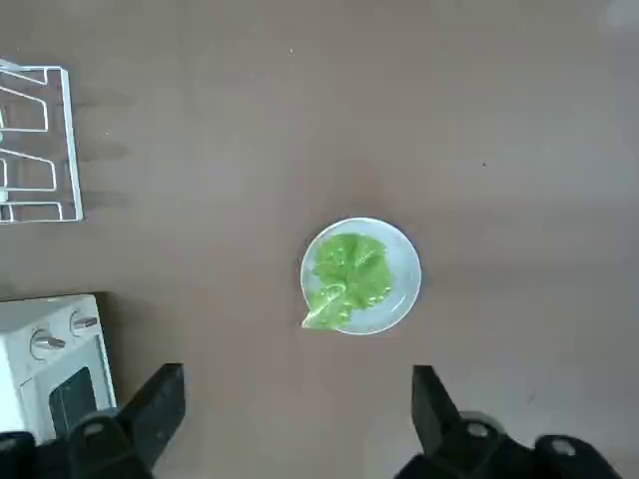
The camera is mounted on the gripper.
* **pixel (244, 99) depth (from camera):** 585 mm.
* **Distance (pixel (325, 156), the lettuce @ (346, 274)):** 187 mm.
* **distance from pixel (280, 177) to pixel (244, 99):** 128 mm.
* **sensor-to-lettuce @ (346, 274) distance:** 612 mm.
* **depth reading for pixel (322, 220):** 610 mm.
